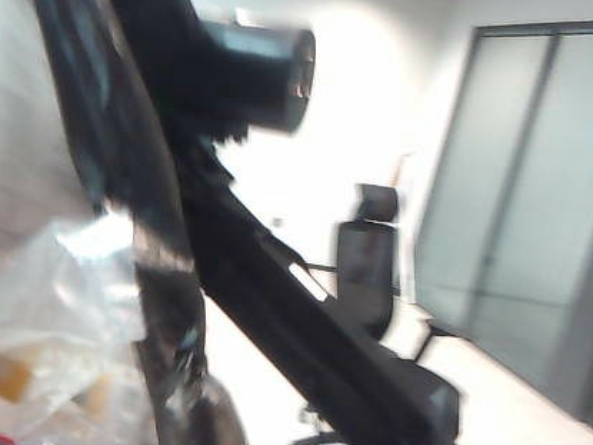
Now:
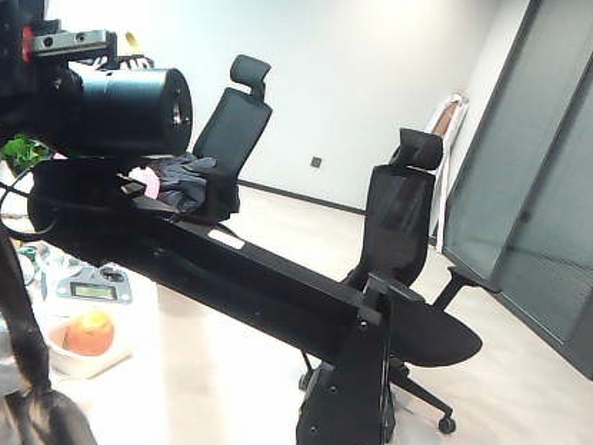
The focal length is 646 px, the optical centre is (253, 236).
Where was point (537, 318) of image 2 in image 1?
[513, 361]
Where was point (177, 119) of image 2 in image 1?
moved
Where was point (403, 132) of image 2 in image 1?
[360, 187]
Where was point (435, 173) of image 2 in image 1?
[394, 225]
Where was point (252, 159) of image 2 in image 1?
hidden
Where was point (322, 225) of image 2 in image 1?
hidden
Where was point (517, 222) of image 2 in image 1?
[482, 266]
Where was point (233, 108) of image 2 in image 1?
hidden
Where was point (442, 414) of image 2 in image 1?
out of view
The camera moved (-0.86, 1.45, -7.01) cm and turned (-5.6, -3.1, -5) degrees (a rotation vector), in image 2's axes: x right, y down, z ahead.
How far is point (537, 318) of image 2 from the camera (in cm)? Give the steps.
Same point in image 1: (513, 361)
Lens distortion: small
Without the rotation = (513, 361) rotated by (5.6, 3.1, 5) degrees = (541, 322)
Parallax in x = 541 - 537 = 4 px, too small to triangulate
Depth ≈ 428.0 cm
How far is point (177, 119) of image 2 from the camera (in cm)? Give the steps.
Same point in image 1: it moved, so can't triangulate
Depth ≈ 44.7 cm
